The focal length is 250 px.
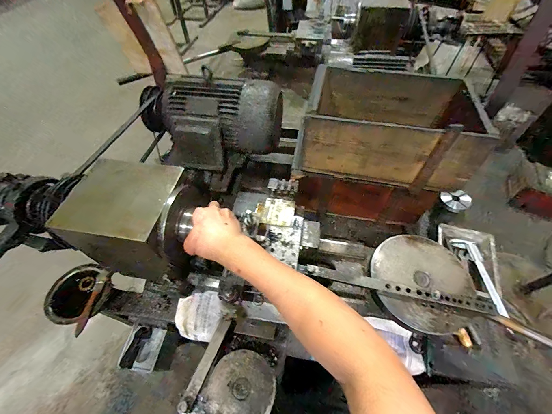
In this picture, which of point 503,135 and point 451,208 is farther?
point 503,135

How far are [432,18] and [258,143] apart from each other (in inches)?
36.39

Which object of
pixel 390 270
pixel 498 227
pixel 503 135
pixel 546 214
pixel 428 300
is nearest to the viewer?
pixel 428 300

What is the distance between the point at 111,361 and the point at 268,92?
133.5 centimetres

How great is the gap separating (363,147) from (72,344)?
64.76 inches

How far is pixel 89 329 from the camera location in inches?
51.51

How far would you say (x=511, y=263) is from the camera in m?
1.388

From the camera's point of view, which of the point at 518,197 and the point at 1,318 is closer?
the point at 1,318

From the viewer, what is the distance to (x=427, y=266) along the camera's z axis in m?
0.506

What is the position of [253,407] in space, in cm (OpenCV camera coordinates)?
(-3.2, 28.5, 36.3)

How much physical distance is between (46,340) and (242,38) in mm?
1723

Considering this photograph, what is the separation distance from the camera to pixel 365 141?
1.741ft

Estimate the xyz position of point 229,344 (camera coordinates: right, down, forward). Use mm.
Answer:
(-78, 231, 428)

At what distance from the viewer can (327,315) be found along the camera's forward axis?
0.858 ft

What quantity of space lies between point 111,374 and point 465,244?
147.2 centimetres

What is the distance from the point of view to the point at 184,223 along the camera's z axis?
17.90 inches

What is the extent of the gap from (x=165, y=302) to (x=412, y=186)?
0.650 metres

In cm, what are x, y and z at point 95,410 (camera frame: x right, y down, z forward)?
(-76.8, 86.2, 108.1)

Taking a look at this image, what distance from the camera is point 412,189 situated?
0.582 meters

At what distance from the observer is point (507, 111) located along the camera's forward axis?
1990mm

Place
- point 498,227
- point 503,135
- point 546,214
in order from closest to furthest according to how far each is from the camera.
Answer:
1. point 546,214
2. point 498,227
3. point 503,135

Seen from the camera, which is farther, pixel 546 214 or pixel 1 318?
pixel 546 214

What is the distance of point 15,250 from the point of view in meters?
1.081
